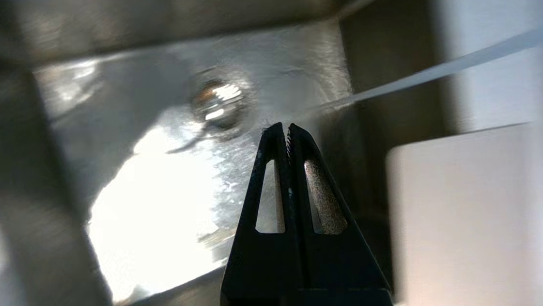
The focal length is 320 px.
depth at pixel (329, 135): 0.598 meters.
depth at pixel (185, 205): 0.506 meters.
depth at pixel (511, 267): 0.510 meters.
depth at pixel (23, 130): 0.376 meters.
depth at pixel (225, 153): 0.527 meters.
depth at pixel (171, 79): 0.492 meters.
